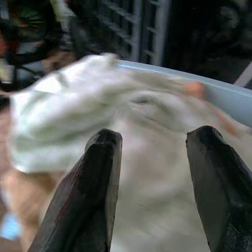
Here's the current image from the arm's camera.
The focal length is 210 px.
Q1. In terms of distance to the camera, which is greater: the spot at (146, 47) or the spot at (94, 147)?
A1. spot at (146, 47)

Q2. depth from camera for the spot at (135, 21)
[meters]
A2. 1.060

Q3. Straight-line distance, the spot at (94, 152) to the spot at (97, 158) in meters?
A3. 0.003

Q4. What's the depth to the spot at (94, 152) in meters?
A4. 0.074

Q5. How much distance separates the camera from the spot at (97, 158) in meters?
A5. 0.071

